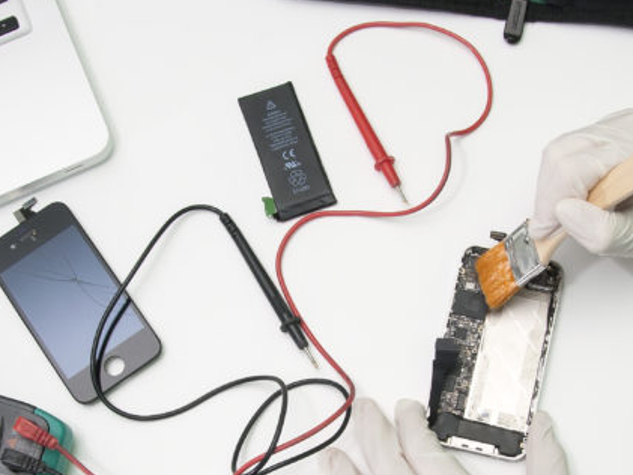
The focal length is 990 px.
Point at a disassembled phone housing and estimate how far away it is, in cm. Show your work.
Pixel: (492, 363)
Opposite edges: (471, 450), (487, 250)
Span in pixels = √((487 - 471)² + (450 - 250)²) = 201 px
Real span ≈ 11.7 cm
Distance = focal length × real span / span in pixels = 990 × 11.7 / 201 = 57.6 cm
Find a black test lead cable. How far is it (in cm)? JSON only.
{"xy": [253, 423], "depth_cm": 57.8}
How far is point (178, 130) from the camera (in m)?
0.628
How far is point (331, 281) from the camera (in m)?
0.599
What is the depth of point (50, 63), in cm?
61.2
